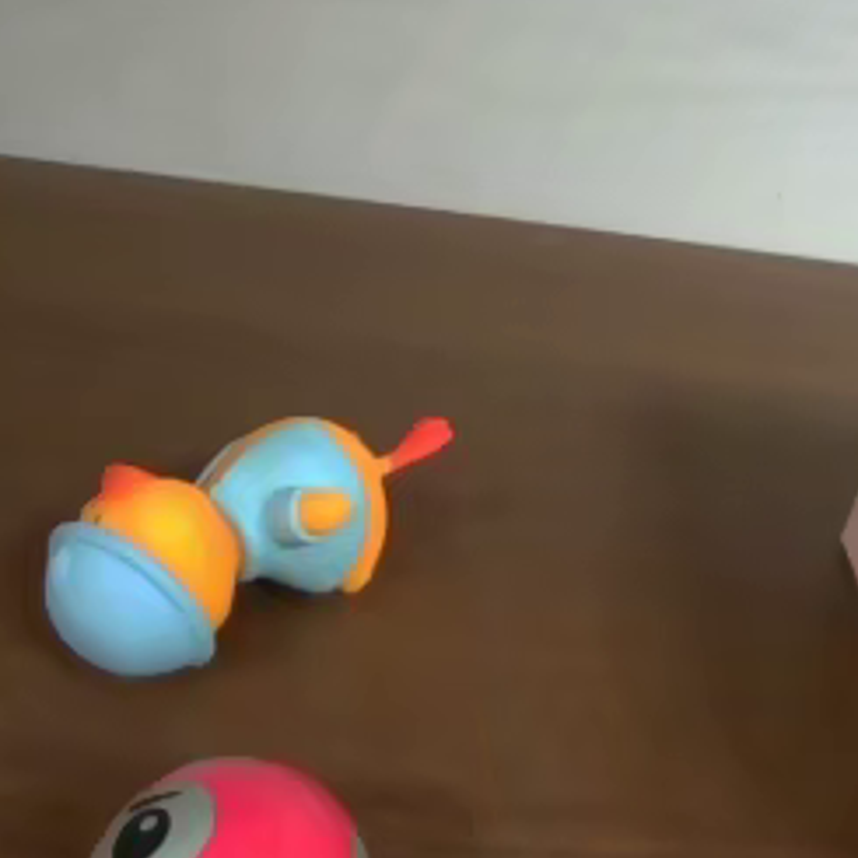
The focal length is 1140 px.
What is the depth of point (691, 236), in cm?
63.2
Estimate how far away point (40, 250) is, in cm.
53.8
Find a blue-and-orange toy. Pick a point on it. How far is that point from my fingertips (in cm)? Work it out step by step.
Where the fingertips would meet: pixel (459, 752), depth ≈ 9.5 cm
Blue-and-orange toy: pixel (278, 520), depth ≈ 32.9 cm
Forward = object depth − fingertip depth = 32.9 − 9.5 = 23.4 cm
Right of the fingertips ≈ -5.5 cm
Down from the fingertips ≈ 1.5 cm
Straight-line distance = √(forward² + right² + down²) = √(23.4² + (-5.5)² + 1.5²) = 24.1 cm
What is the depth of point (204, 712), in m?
0.313
